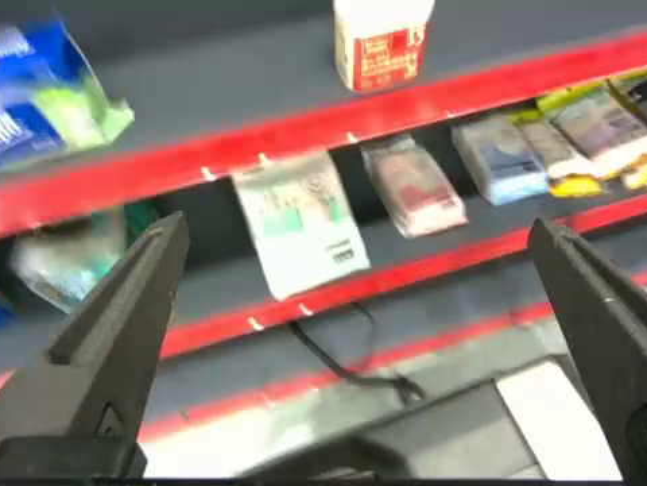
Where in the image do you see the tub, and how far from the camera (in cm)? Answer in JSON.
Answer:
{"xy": [380, 41], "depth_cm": 39.6}

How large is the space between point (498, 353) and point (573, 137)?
531 millimetres

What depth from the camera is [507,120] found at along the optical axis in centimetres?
91.8

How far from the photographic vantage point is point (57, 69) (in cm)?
34.3

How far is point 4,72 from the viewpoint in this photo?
33.3 cm

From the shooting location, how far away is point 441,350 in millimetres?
1103

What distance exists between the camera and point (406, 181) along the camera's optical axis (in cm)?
83.7

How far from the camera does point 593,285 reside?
100mm

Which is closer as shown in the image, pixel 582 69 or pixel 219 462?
pixel 582 69

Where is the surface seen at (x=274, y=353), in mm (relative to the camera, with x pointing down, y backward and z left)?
(258, -1041, 114)

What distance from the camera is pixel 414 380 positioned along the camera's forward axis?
1.070 meters

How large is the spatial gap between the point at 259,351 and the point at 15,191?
72.3cm

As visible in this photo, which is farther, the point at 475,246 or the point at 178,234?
the point at 475,246

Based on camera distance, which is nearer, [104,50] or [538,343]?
[104,50]

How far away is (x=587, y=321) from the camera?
0.102m

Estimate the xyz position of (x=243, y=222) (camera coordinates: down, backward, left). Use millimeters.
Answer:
(-38, -828, 148)

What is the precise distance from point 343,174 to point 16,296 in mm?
610

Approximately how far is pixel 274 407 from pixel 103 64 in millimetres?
851
